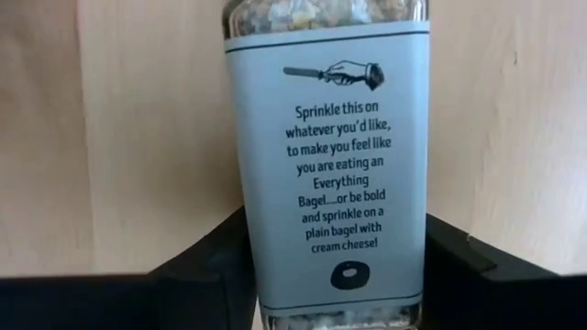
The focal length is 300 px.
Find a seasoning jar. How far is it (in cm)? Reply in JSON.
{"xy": [326, 156], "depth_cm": 6.3}
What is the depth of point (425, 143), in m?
0.064
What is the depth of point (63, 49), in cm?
9.3
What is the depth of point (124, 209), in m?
0.103
